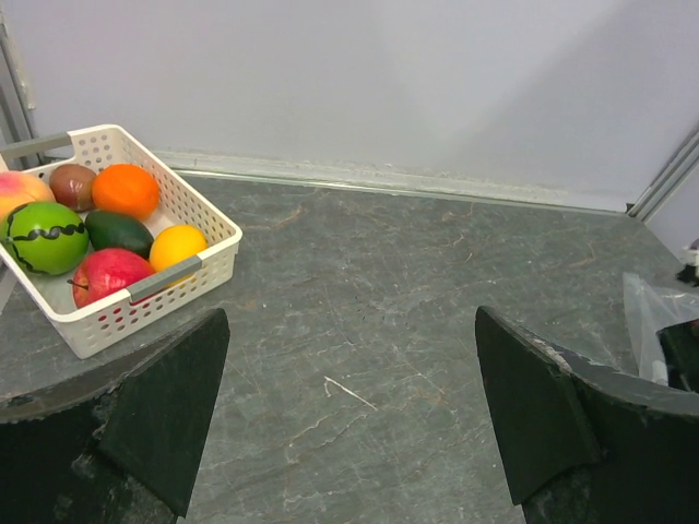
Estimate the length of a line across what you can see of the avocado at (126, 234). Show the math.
Physical size: about 7.8 cm
Opposite edges: (86, 228), (153, 239)
Size in the image = sqrt((153 - 86)^2 + (239 - 228)^2) = 68 px
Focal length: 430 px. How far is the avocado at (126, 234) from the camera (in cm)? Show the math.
Distance from the camera = focal length * physical size / size in the image = 430 * 7.8 / 68 = 49.3 cm
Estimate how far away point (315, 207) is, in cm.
70.1
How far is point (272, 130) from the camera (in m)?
0.708
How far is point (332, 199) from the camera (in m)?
0.729
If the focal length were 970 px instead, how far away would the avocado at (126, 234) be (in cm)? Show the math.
Distance from the camera = focal length * physical size / size in the image = 970 * 7.8 / 68 = 111.3 cm
